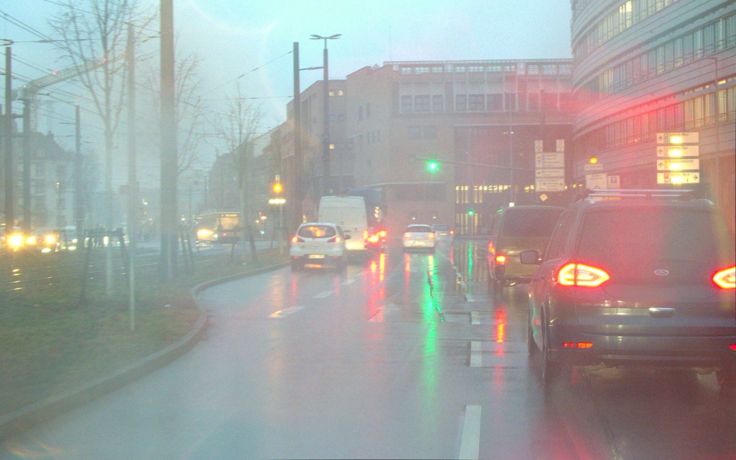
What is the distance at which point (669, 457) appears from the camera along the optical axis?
34.7 ft

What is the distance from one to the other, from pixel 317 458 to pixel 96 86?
14.2 metres

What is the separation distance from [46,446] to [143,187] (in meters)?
7.28

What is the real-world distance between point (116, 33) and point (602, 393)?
13.1 m

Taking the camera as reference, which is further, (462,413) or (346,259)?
(346,259)

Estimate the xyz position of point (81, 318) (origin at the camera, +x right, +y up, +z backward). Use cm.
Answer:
(-410, -134, -1898)

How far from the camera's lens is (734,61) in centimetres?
6393

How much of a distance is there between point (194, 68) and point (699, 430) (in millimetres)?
24134

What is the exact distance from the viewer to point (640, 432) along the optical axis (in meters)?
10.6

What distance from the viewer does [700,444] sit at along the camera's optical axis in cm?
1059

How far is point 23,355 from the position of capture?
1367cm

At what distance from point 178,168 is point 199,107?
143 inches

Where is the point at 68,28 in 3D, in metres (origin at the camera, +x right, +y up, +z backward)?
(-4.76, 3.13, -21.07)

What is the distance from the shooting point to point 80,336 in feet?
50.4

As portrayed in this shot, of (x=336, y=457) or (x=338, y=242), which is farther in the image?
(x=338, y=242)

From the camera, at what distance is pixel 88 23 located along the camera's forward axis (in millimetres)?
21222

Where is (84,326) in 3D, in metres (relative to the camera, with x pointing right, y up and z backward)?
(-3.83, -1.36, -17.92)

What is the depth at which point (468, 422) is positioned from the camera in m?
10.6

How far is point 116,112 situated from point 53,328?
207 inches

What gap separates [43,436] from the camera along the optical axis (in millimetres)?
8849

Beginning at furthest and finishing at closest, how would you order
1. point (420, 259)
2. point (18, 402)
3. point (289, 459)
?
point (420, 259), point (18, 402), point (289, 459)

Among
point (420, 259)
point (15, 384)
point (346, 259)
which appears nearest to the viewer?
point (15, 384)

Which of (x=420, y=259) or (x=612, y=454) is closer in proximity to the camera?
(x=612, y=454)
